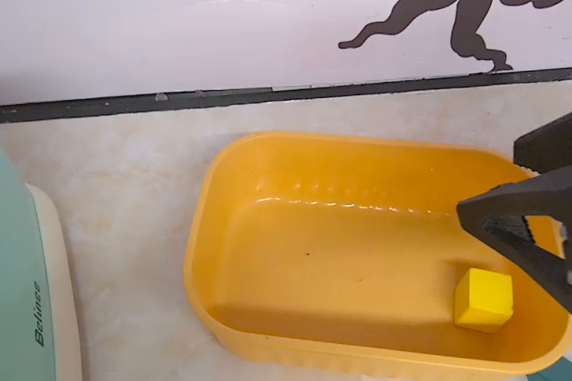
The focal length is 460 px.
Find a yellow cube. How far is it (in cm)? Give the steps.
Position in the image: (485, 300)
Edge pixels: (479, 330), (489, 271)
Size in pixels = √((489 - 479)² + (330 - 271)²) = 60 px
Physical size ≈ 3.9 cm
Depth = focal length × physical size / size in pixels = 460 × 3.9 / 60 = 29.9 cm
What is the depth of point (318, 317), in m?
0.343
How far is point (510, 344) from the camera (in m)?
0.320
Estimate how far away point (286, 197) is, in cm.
39.2
